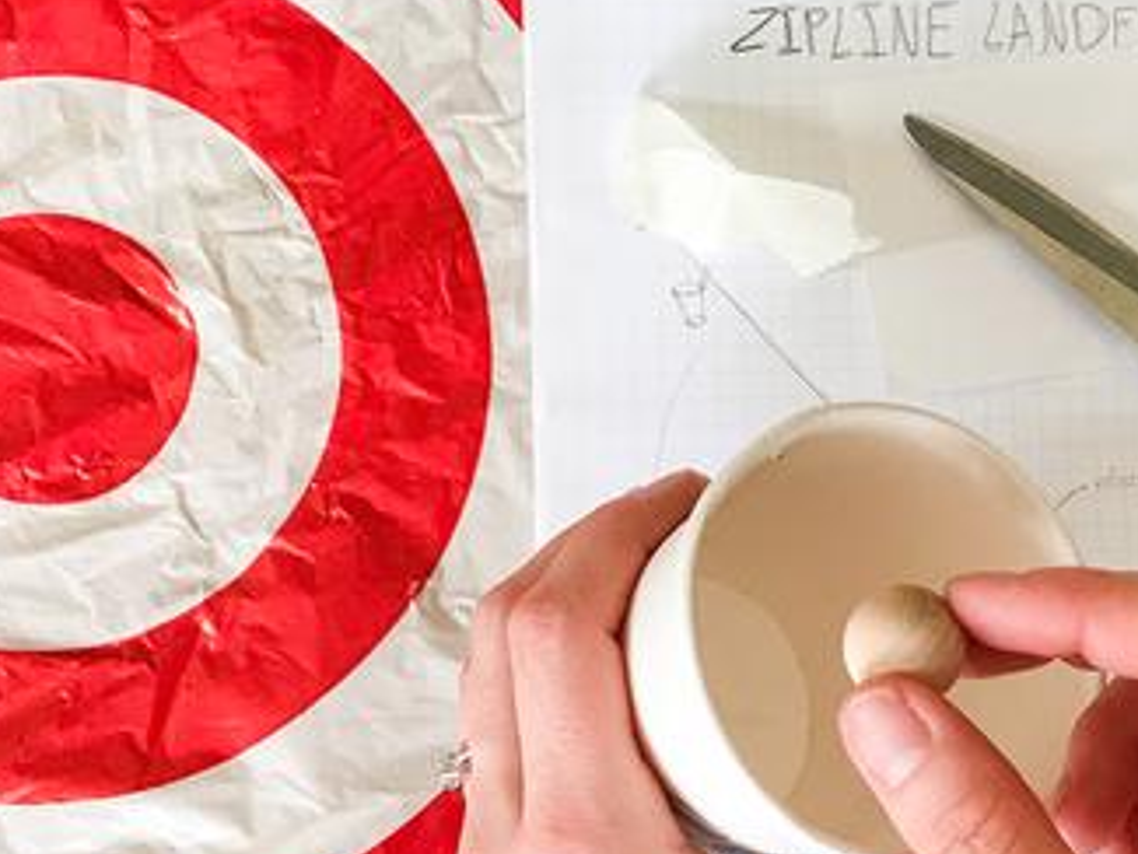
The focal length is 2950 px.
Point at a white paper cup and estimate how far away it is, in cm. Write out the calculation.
Location: (796, 607)
Endpoints: (691, 824), (961, 428)
Size in the image = sqrt((961 - 691)**2 + (824 - 428)**2) = 479 px
Physical size ~ 8.7 cm
Distance = focal length * physical size / size in the image = 2950 * 8.7 / 479 = 53.6 cm
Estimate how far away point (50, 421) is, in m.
0.64
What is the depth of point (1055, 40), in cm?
67.1
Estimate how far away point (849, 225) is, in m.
0.65
